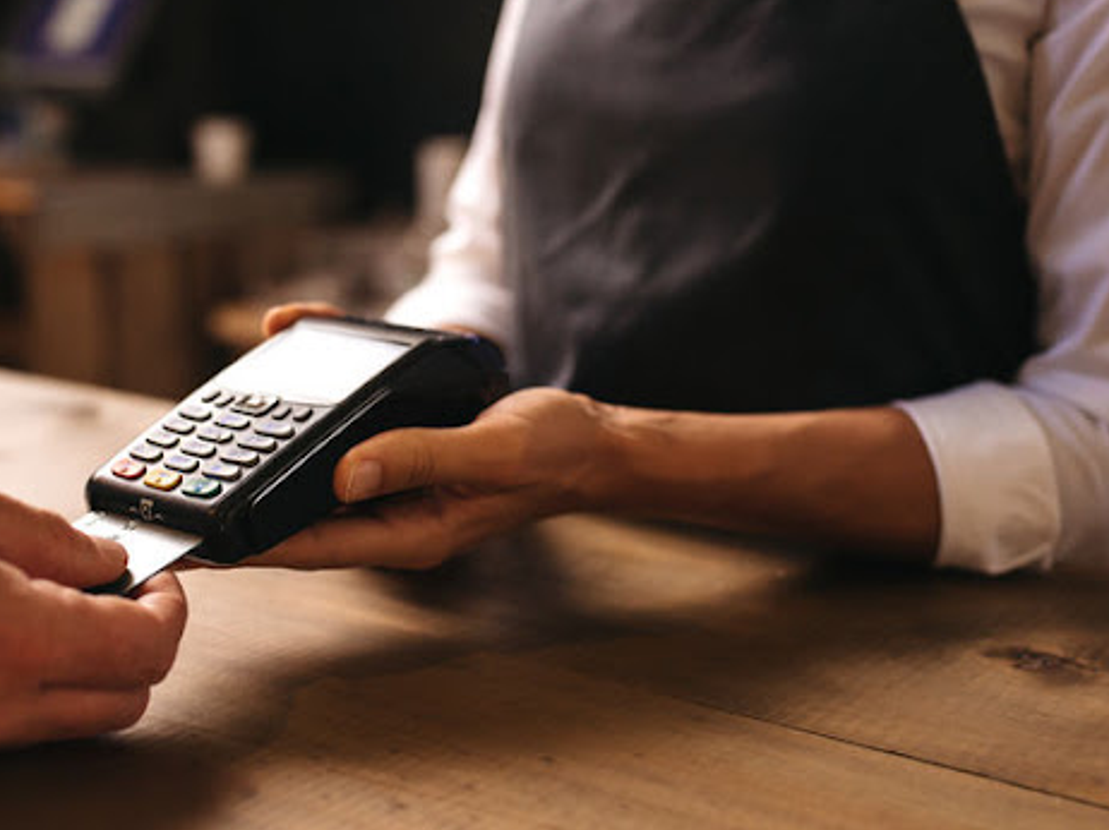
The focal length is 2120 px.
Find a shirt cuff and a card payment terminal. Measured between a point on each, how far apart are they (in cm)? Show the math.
Shirt cuff: pixel (990, 478), depth ≈ 93.5 cm
Card payment terminal: pixel (277, 437), depth ≈ 82.5 cm
Difference across the image ≈ 30.7 cm
Depth difference = 93.5 - 82.5 = 11.0 cm
Distance = sqrt(difference across the image^2 + depth difference^2) = sqrt(30.7^2 + 11.0^2) = 32.6 cm
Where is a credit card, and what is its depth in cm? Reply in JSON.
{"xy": [138, 548], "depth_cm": 80.5}
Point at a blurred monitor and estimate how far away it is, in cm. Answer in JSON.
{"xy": [111, 49], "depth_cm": 263.7}
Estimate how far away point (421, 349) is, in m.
0.851
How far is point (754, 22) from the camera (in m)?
1.042
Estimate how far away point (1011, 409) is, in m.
0.964
